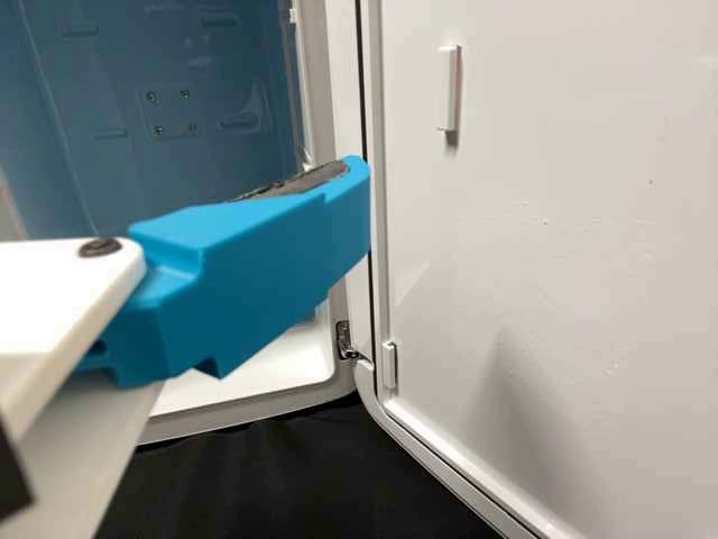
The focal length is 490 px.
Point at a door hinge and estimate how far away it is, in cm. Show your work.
Location: (348, 353)
Opposite edges: (337, 324), (354, 358)
Size in pixels = √((354 − 337)² + (358 − 324)²) = 38 px
Physical size ≈ 2.8 cm
Depth = focal length × physical size / size in pixels = 490 × 2.8 / 38 = 36.1 cm
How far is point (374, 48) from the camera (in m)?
0.245
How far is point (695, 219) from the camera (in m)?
0.156
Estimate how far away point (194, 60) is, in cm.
45.4
